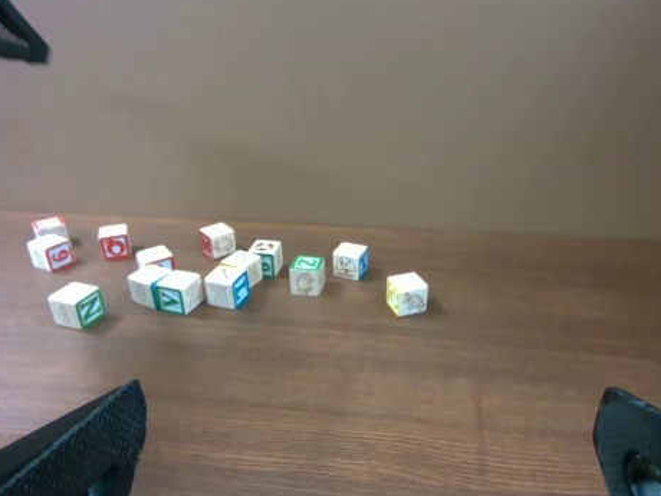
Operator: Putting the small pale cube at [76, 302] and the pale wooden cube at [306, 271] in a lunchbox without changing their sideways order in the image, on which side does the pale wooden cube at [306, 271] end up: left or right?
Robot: Right
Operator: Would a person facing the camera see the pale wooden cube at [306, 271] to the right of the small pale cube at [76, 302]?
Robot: No
